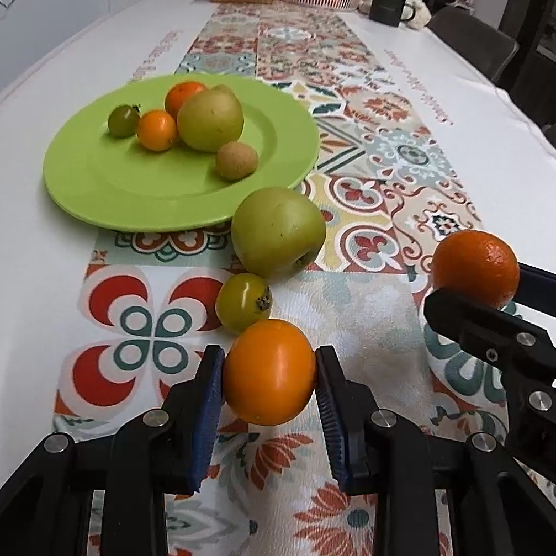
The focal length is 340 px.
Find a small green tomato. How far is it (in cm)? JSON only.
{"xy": [242, 302], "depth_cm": 15.3}
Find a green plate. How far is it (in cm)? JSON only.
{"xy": [96, 181], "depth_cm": 21.2}
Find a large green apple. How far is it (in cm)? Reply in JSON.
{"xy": [211, 121], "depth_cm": 21.3}
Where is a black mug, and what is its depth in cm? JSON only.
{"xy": [388, 5], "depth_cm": 61.6}
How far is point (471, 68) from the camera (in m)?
0.554
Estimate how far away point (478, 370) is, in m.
0.166
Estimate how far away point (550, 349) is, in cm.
7.4
